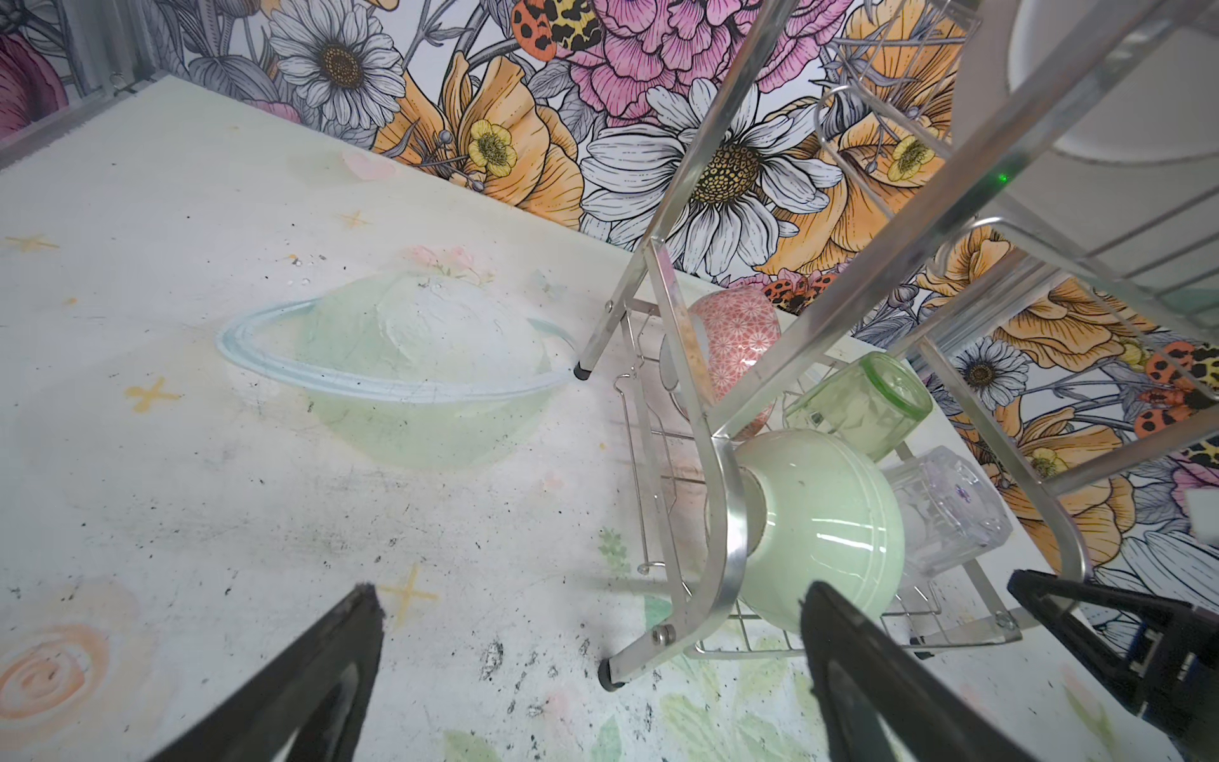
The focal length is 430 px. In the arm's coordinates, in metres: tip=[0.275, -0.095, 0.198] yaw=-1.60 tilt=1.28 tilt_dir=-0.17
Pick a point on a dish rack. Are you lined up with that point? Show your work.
Dish rack: pixel (1030, 122)
Spot straight below the gripper: (435, 734)
Gap right in the picture ≈ 0.086 m
Gap up in the picture ≈ 0.097 m
Picture right, in the arm's axes = (cos(yaw), sin(yaw)) = (cos(-1.60), sin(-1.60)) = (-0.029, -1.000)
Picture up, in the arm's axes = (-sin(yaw), cos(yaw)) = (1.000, -0.029)
Move = gap right · picture right + gap up · picture up = 0.086 · (-0.029, -1.000) + 0.097 · (1.000, -0.029) = (0.095, -0.089) m
Target = tip + move = (0.275, -0.095) + (0.095, -0.089) = (0.370, -0.184) m
Length of the move = √(0.095² + (-0.089)²) = 0.130 m
Lined up (within 0.02 m)? 0.130 ≥ 0.02, so no
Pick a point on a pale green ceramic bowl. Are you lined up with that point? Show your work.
Pale green ceramic bowl: pixel (827, 533)
Spot straight below the gripper: (435, 734)
Gap right in the picture ≈ 0.155 m
Gap up in the picture ≈ 0.067 m
Picture right, in the arm's axes = (cos(yaw), sin(yaw)) = (cos(-1.60), sin(-1.60)) = (-0.029, -1.000)
Picture up, in the arm's axes = (-sin(yaw), cos(yaw)) = (1.000, -0.029)
Move = gap right · picture right + gap up · picture up = 0.155 · (-0.029, -1.000) + 0.067 · (1.000, -0.029) = (0.063, -0.157) m
Target = tip + move = (0.275, -0.095) + (0.063, -0.157) = (0.338, -0.252) m
Length of the move = √(0.063² + (-0.157)²) = 0.169 m
Lined up (within 0.02 m)? 0.169 ≥ 0.02, so no
